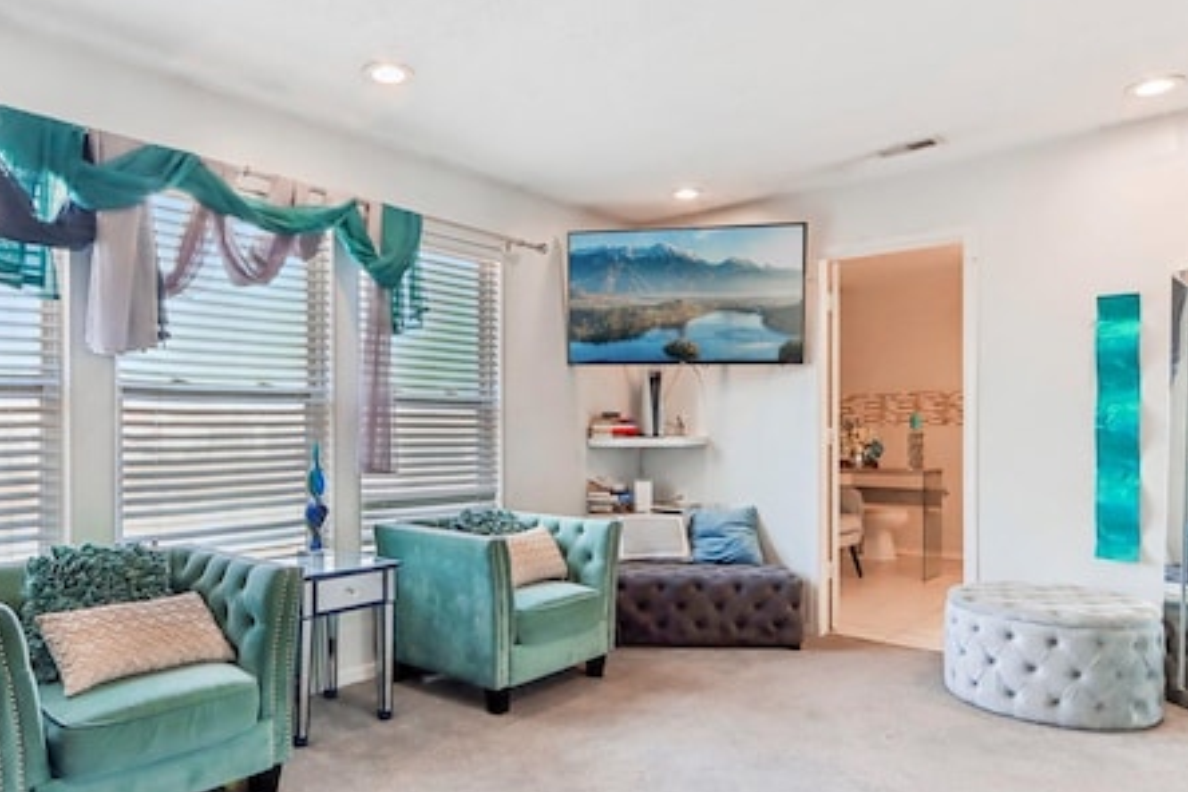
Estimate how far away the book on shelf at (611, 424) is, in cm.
537.5
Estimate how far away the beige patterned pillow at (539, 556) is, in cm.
406.6
